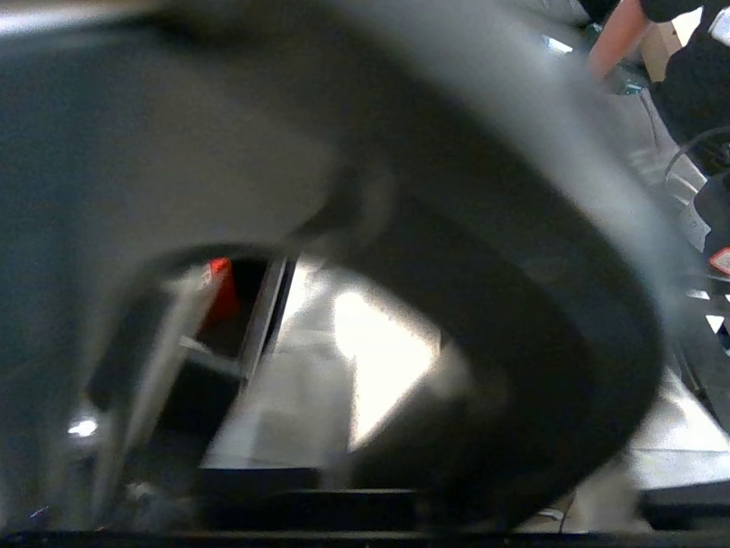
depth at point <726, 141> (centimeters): 47.2
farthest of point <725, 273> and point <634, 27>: point <634, 27>
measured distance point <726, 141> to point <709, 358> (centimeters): 23.2
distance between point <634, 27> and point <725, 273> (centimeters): 87.1
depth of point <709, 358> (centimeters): 39.4
